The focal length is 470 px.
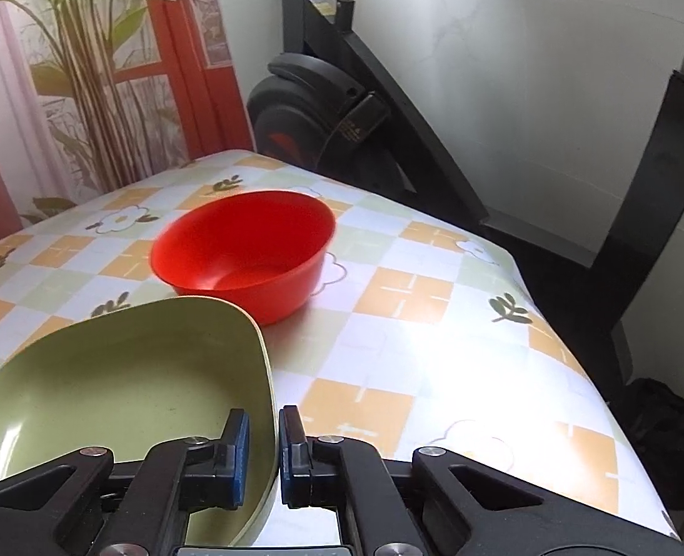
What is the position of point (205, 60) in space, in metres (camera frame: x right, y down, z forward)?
(-0.198, -0.340, 0.648)

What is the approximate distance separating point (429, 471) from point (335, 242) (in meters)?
0.294

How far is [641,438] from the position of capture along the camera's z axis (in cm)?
60.0

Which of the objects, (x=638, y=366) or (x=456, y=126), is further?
(x=456, y=126)

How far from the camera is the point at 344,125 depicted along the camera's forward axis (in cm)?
66.6

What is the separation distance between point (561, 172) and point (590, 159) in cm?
6.7

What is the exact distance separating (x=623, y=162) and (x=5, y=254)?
876 millimetres

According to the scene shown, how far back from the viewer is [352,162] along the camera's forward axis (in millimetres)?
695

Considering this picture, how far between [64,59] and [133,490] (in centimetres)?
68.9

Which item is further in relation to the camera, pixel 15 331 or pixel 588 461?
pixel 15 331

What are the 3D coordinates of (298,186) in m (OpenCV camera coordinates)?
(-0.043, -0.094, 0.475)

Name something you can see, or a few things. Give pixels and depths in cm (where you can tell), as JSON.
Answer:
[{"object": "black bag", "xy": [672, 435]}, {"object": "black exercise bike", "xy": [346, 109], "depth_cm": 66.9}, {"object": "flowered tablecloth", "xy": [409, 347], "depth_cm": 27.5}, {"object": "pale green plate", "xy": [122, 379], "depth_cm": 18.1}]

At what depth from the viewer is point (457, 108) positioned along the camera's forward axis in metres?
0.871

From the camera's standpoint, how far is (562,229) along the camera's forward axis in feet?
2.604

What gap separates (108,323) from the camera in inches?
7.46

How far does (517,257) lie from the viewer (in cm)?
56.3

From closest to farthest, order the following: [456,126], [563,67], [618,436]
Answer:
[618,436] → [563,67] → [456,126]

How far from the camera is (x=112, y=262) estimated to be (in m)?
0.380
